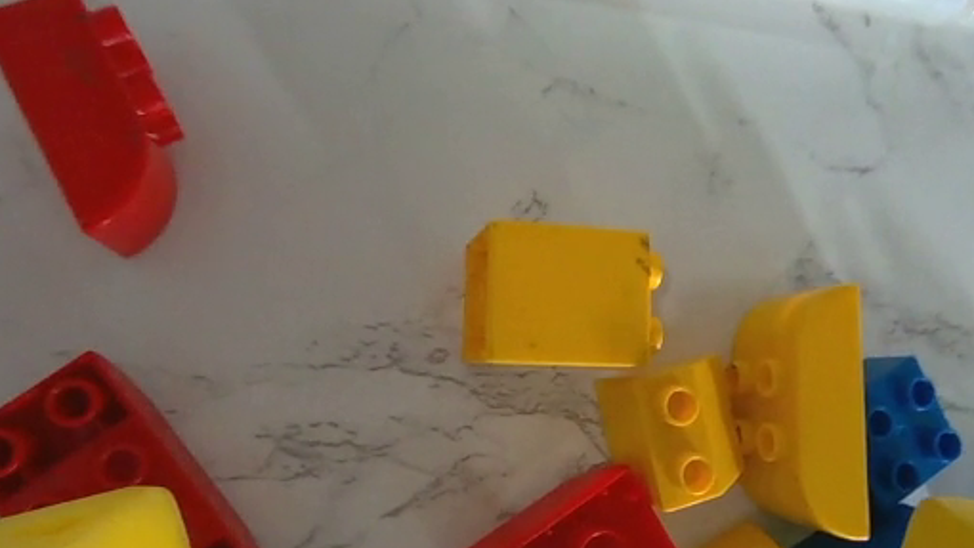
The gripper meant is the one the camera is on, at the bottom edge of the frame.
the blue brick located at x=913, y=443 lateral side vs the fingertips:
Right.
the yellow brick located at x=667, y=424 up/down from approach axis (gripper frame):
Down by 4 centimeters.
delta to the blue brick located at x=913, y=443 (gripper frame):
Right by 10 centimeters, down by 6 centimeters and forward by 9 centimeters.
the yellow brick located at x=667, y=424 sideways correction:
Right by 3 centimeters.
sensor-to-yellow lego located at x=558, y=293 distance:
17 centimeters.
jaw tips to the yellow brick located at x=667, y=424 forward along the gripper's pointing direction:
7 centimeters.
